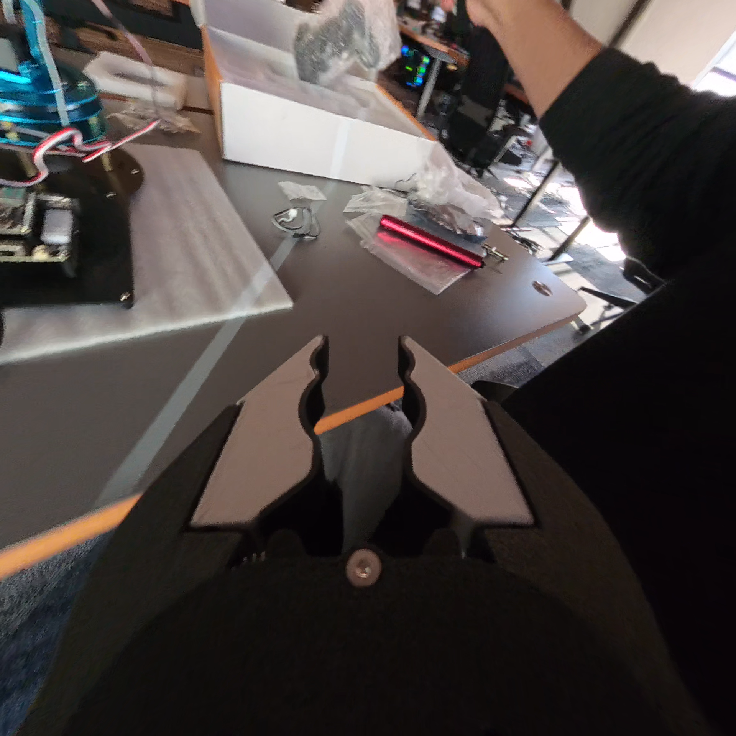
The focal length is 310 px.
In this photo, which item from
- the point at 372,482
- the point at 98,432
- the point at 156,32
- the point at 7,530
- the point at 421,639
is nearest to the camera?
the point at 421,639

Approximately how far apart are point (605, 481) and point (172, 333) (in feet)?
1.102

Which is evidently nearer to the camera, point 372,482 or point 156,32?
point 372,482

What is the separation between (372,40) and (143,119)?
369mm

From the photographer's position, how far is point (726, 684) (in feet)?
0.427

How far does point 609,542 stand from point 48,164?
1.617 ft

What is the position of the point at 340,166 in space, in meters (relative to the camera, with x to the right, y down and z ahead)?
(-0.045, -0.324, 0.497)

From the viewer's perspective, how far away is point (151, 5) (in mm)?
957

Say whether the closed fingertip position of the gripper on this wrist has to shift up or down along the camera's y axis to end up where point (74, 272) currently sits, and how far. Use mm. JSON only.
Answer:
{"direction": "up", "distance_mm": 60}

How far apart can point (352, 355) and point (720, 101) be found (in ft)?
1.437

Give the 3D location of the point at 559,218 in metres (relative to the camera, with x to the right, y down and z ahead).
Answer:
(1.994, -1.562, 3.222)

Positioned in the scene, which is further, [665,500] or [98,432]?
[98,432]

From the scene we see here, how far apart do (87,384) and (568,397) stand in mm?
365

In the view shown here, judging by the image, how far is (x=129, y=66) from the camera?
1.662ft

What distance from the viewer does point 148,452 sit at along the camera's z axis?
19.5 centimetres

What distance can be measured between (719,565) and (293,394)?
0.211 m

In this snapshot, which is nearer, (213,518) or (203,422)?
(213,518)

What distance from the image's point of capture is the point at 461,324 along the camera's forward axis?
0.377m

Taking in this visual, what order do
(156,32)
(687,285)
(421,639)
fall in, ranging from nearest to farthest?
1. (421,639)
2. (687,285)
3. (156,32)

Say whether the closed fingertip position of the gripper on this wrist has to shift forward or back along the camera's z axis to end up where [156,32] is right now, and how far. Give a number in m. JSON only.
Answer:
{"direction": "forward", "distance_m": 0.793}

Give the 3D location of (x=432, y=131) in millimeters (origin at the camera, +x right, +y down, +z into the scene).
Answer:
(785, -2872, 3753)

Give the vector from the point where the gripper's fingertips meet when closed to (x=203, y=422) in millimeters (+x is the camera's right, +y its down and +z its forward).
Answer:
(-115, 52, 64)

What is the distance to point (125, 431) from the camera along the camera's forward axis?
0.198 m

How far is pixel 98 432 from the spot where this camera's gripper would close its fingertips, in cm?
18.2

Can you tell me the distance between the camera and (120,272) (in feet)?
0.839

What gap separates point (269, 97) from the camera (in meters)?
0.401

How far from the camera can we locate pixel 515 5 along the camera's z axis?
382mm
